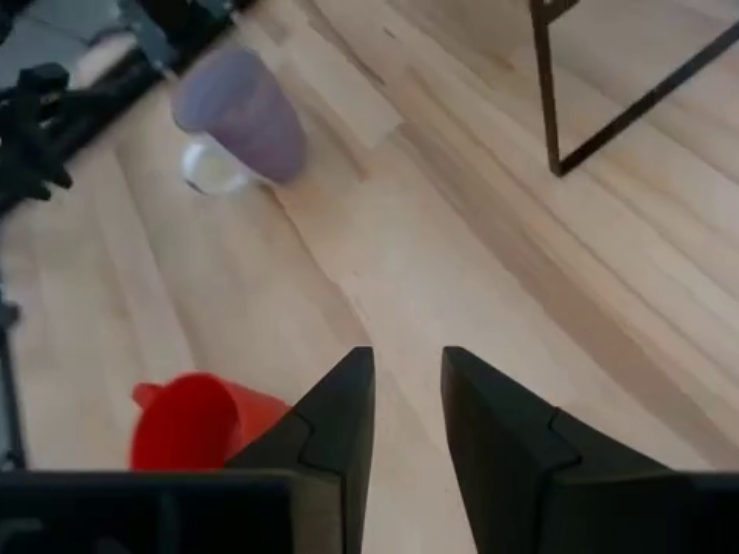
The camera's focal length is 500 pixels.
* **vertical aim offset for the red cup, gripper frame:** down by 0.159 m
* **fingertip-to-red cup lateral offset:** left by 0.124 m
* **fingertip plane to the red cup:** 0.199 m
